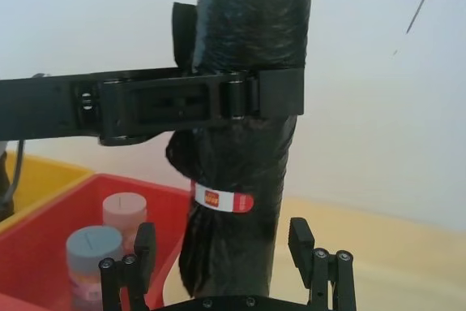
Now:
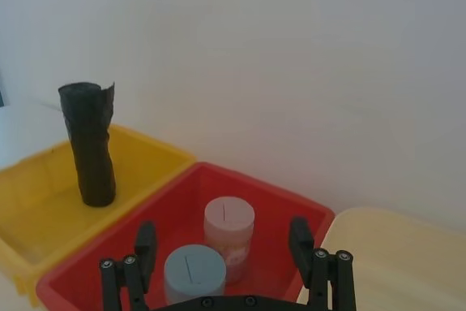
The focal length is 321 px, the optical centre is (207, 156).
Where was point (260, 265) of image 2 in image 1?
[157, 252]
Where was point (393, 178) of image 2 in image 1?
hidden
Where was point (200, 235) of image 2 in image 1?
hidden
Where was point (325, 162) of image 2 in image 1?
hidden
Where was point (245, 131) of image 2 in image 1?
[138, 147]
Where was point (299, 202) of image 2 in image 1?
[184, 193]
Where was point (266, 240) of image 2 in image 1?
[162, 233]
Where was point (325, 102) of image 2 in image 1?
hidden
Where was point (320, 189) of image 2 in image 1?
hidden
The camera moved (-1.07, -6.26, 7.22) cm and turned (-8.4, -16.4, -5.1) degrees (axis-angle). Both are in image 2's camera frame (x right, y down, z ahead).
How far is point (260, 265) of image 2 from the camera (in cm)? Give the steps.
Match in image 1: (157, 252)
Lens distortion: small
Without the rotation = (157, 252) rotated by (8.4, 16.4, 5.1) degrees = (244, 201)
Disparity in y = 201 - 265 = -64 px
Pixels from centre = 201 - 156 = 45 px
Depth = (focal length * move down - pixels from centre * move ahead) / disparity = (321 * (-6.26) - 45 * 7.22) / (-64) = (-2009.46 - 324.9) / (-64) = -2334.36 / (-64) = 36.5 cm
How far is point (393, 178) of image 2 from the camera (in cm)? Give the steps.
Match in image 1: hidden, so can't triangulate
Estimated depth: about 37.8 cm
